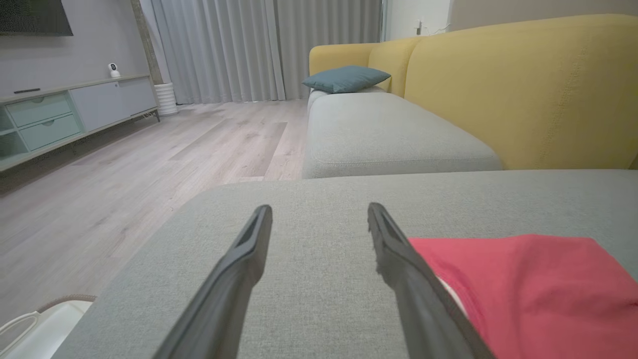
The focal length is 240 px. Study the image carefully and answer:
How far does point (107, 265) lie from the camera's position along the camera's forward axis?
32.36 inches

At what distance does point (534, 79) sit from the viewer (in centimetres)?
59.7

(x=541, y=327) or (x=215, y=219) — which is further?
(x=215, y=219)

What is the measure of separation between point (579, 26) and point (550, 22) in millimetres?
98

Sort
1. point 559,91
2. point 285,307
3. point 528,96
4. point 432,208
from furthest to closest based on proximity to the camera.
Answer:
point 528,96, point 559,91, point 432,208, point 285,307

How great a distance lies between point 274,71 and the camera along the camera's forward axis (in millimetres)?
3489

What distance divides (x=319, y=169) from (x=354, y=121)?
0.322 metres

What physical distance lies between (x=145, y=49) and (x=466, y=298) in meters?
3.743

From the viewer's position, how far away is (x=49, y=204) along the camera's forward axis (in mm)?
1196

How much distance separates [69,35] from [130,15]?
1.029m

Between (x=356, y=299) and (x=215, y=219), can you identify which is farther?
(x=215, y=219)

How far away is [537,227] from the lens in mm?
313

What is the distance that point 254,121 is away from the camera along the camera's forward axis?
2.518 metres

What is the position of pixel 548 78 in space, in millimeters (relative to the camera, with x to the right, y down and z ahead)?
(555, -273, 562)

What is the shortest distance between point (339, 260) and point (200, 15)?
4.109 meters

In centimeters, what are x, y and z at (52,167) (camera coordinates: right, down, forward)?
(-190.2, -16.2, 163.9)

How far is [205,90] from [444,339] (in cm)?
426.4

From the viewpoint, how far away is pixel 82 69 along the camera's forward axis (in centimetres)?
209.3

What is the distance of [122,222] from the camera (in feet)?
3.414

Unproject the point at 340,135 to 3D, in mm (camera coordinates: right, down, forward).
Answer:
(68, -177, 784)

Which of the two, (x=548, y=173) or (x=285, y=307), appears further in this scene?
(x=548, y=173)

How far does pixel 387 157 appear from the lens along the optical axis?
0.664 m

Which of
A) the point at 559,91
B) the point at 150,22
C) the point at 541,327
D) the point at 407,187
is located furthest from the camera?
the point at 150,22
